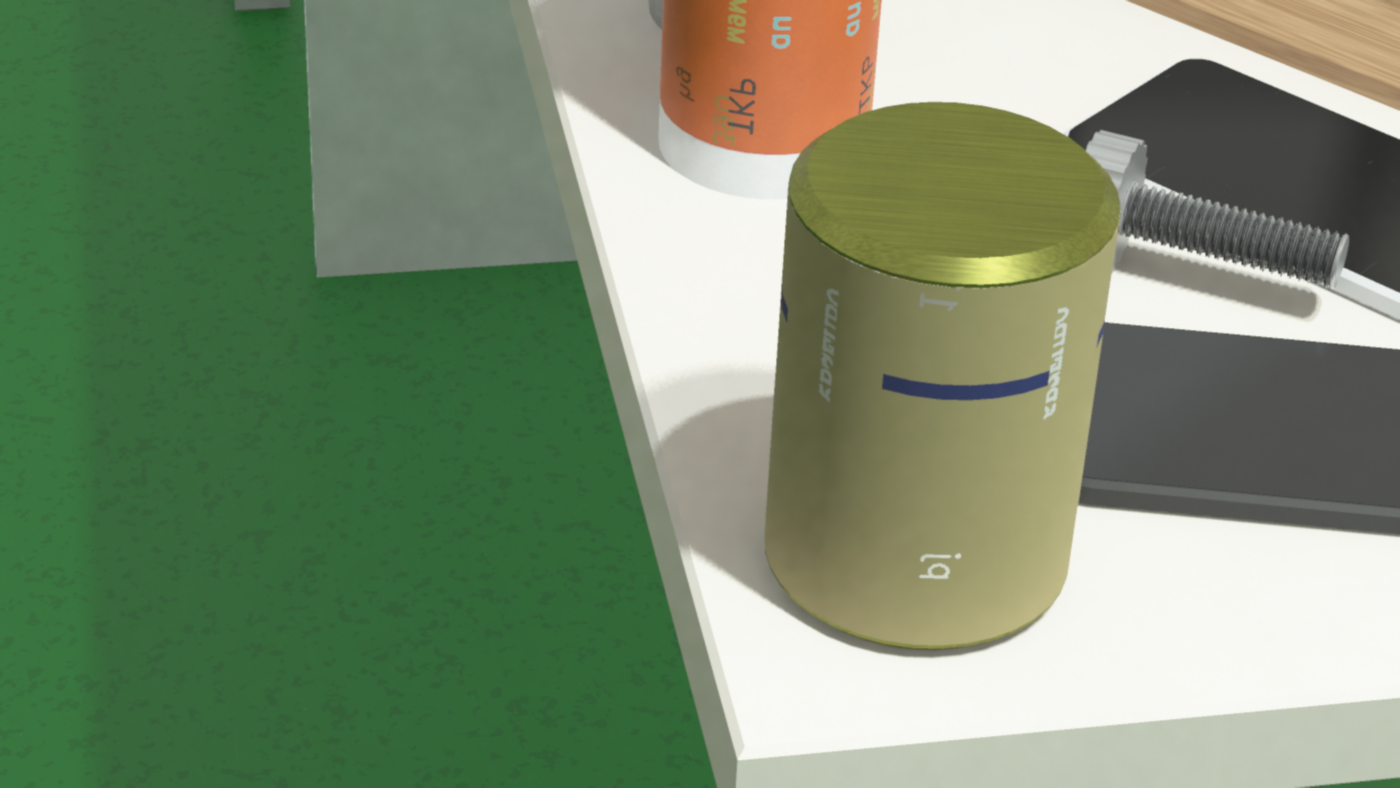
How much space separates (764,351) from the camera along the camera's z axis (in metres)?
0.791

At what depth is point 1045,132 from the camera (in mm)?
673

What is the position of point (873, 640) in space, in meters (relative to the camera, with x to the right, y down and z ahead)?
(0.040, 0.058, 0.690)

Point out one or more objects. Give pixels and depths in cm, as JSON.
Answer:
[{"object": "can", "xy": [936, 371], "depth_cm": 64.2}]

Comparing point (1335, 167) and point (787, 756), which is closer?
point (787, 756)

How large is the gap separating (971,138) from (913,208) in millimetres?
34

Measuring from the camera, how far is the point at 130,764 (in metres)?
1.942

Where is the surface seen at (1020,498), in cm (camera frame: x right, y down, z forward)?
(7.2, 2.4, 66.9)

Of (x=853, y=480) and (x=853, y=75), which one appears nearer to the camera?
(x=853, y=480)

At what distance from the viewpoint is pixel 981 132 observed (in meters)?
0.672

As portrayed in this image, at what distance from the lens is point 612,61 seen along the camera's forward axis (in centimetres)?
91.4

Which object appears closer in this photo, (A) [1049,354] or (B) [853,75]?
(A) [1049,354]

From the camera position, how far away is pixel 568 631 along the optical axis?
2.068 meters

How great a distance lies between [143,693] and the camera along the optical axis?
1998mm

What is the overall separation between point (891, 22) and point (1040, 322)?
0.319m

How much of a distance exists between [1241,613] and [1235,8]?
29.5cm

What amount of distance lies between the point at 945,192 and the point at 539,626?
144.5 cm

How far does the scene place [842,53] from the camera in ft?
2.729
